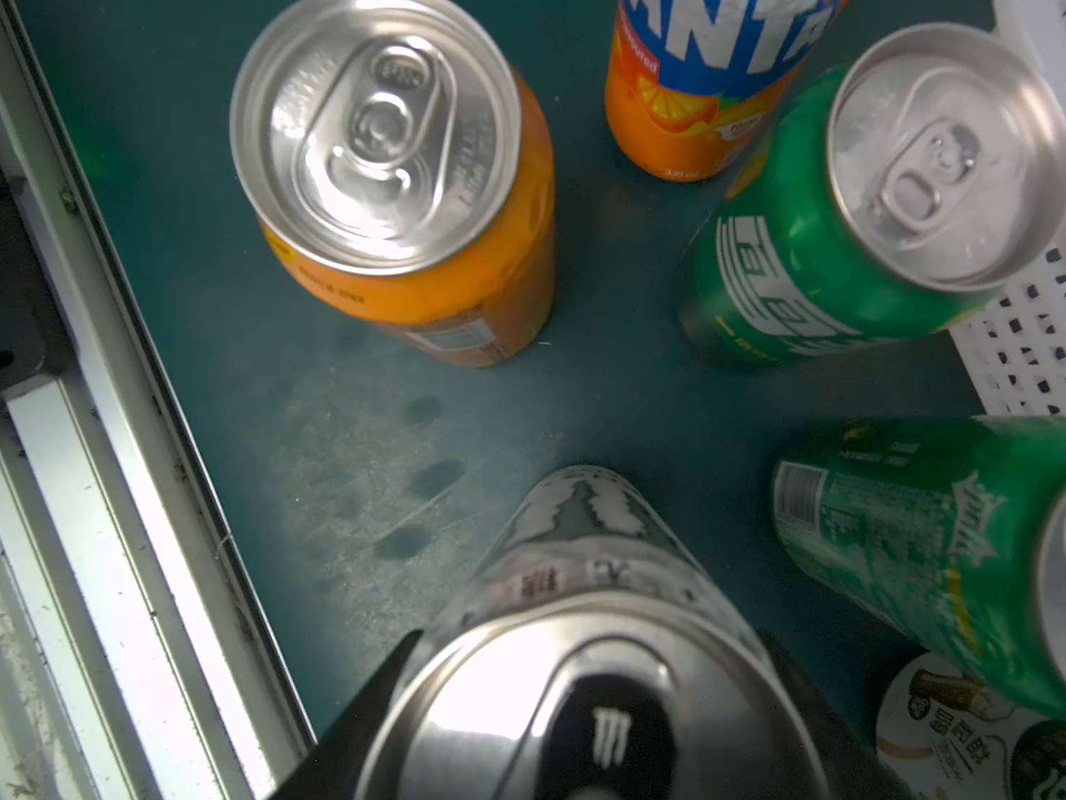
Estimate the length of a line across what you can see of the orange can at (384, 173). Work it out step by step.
Real size ≈ 6.3 cm
Endpoints: (238, 175), (553, 172)
Apparent size = √((553 − 238)² + (175 − 172)²) = 315 px
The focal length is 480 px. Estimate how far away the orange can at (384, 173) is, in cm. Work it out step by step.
Depth = focal length × real size / apparent size = 480 × 6.3 / 315 = 9.6 cm
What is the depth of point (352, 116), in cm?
9.5
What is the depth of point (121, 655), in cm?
18.8
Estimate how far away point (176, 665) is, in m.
0.19
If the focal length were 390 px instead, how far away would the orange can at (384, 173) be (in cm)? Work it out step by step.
Depth = focal length × real size / apparent size = 390 × 6.3 / 315 = 7.8 cm
